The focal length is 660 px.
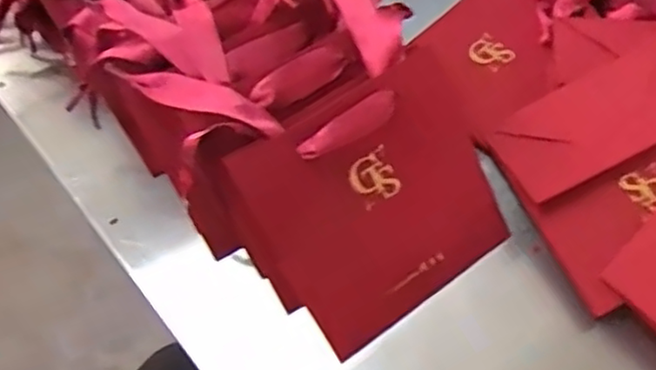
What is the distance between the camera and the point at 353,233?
15.03 inches

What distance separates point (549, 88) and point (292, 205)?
0.196 metres

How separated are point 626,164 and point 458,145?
104 mm

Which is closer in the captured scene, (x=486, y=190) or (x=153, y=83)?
(x=153, y=83)

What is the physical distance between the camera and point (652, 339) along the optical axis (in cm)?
40.1

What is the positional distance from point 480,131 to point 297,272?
149 millimetres

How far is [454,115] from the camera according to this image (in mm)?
415

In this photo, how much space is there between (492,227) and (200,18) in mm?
221

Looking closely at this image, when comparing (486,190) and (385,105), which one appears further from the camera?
(486,190)

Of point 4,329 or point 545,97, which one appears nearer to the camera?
point 545,97

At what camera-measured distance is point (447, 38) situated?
49.9cm

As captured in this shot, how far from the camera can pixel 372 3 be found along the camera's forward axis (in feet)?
1.285

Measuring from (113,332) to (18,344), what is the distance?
0.628 ft

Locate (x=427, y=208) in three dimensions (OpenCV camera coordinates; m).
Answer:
(0.061, 0.014, 0.398)

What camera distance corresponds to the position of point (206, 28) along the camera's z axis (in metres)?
0.386

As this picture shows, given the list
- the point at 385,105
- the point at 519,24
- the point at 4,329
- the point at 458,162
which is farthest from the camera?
the point at 4,329

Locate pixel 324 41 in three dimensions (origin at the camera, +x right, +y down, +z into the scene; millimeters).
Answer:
(-1, -83, 384)

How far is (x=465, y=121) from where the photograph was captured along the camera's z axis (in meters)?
0.421

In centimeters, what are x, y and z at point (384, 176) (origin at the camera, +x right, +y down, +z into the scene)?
(3.4, -0.5, 38.1)

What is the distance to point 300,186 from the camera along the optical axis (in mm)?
366

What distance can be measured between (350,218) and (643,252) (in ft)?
0.577

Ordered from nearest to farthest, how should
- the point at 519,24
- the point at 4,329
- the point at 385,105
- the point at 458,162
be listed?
the point at 385,105 → the point at 458,162 → the point at 519,24 → the point at 4,329

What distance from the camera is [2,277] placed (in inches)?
52.07
